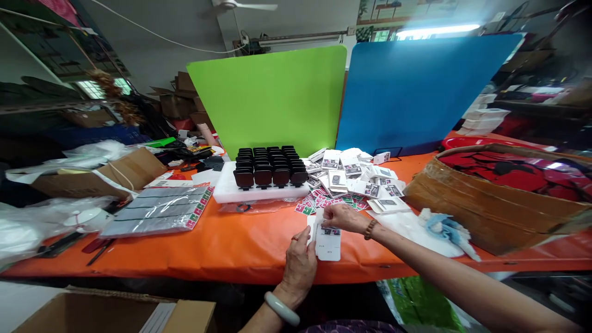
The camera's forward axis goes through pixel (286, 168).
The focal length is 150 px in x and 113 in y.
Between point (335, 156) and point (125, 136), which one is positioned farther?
point (125, 136)

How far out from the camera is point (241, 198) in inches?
20.86

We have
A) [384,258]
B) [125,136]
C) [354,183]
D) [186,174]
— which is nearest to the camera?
[384,258]

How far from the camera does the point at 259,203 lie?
57.1cm

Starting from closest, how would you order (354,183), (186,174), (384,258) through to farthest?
(384,258) → (354,183) → (186,174)

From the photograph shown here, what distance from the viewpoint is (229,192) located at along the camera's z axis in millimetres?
528

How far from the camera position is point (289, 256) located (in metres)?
0.288

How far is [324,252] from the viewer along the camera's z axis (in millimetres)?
353

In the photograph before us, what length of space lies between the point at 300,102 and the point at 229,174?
0.500 metres

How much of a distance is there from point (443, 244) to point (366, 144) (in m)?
0.576

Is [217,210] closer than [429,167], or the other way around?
[429,167]

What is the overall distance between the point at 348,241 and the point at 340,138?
0.575 m

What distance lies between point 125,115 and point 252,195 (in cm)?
120.9

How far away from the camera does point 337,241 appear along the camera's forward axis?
14.87 inches

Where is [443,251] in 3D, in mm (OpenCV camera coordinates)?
(393, 277, 368)

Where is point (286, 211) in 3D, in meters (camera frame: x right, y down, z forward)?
(-0.005, 0.206, 0.538)

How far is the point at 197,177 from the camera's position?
804mm

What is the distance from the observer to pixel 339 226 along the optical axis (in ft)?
1.004

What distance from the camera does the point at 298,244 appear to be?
30.4 centimetres

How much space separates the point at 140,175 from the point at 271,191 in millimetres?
686

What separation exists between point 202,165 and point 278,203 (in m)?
0.626

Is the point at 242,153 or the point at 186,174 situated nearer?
the point at 242,153

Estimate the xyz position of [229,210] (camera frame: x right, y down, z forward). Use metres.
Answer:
(-0.219, 0.211, 0.556)
